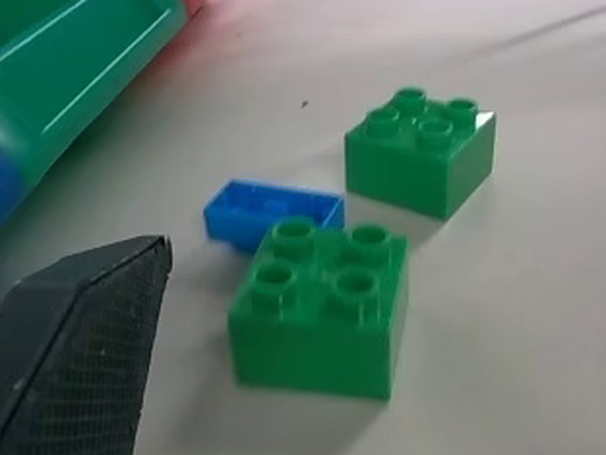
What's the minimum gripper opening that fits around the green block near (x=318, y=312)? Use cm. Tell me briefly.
To fit around the green block near (x=318, y=312), the fingers should spread 3.5 cm.

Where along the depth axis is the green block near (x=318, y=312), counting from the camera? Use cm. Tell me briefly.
Seen from the camera, the green block near (x=318, y=312) lies at a depth of 15.4 cm.

